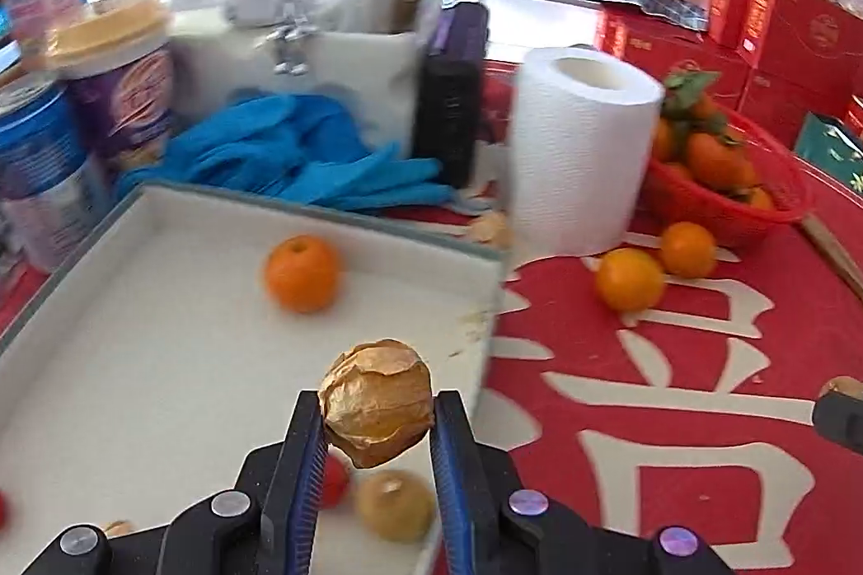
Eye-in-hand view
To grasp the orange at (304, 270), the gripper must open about 35 millimeters.
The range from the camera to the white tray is 204 millimeters.
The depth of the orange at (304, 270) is 223 millimeters.
